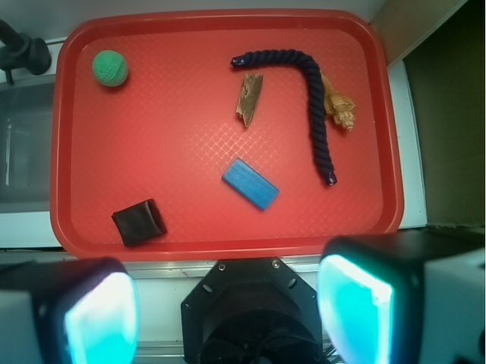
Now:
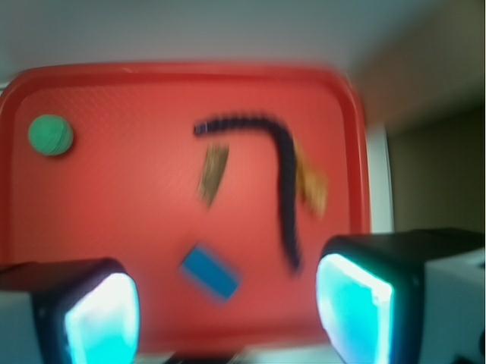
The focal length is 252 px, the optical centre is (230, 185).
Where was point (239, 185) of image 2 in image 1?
[272, 110]
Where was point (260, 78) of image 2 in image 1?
[286, 22]
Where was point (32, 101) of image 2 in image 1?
[92, 48]
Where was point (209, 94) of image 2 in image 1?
[243, 36]
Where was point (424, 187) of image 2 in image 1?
[443, 102]
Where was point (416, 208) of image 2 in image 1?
[439, 124]
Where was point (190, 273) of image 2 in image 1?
[231, 185]
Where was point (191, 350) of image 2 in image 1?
[233, 259]
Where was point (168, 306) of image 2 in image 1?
[210, 218]
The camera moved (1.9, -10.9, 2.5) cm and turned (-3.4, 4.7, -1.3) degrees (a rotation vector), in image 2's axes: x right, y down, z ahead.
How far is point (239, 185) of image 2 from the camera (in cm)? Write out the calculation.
In image 1: (272, 110)
Lens distortion: small
Corrected for the turn = (272, 110) rotated by (3.4, -4.7, 1.3) degrees = (253, 95)
Parallax in y = 95 - 185 = -90 px
Pixels from centre = 95 - 185 = -90 px
Depth = (focal length · move down - pixels from centre · move ahead) / parallax = (252 · (-10.9) - (-90) · 2.5) / (-90) = (-2746.8 - (-225)) / (-90) = -2521.8 / (-90) = 28.0 cm
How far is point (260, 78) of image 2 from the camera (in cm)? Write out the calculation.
In image 1: (286, 22)
Lens distortion: too large to triangulate
Estimated depth ≈ 28.4 cm
